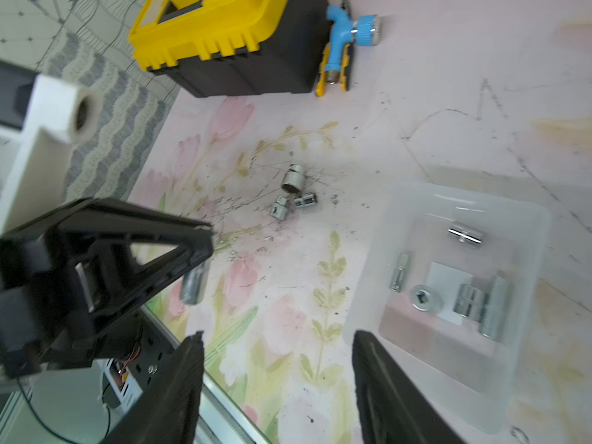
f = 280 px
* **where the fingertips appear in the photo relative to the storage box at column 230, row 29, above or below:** below
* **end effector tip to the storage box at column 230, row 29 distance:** 368 mm
